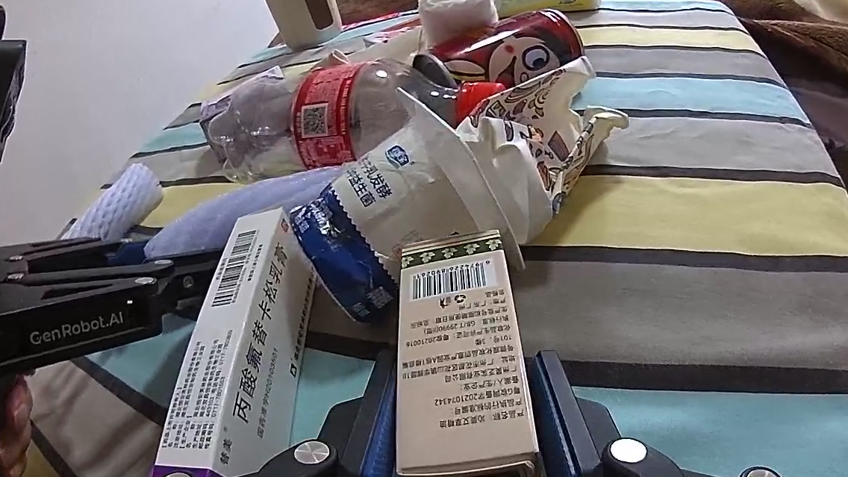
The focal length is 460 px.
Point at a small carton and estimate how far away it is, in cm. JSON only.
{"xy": [466, 422], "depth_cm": 9.2}
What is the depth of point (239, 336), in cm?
12.0
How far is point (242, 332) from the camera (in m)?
0.12
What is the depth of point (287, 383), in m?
0.14
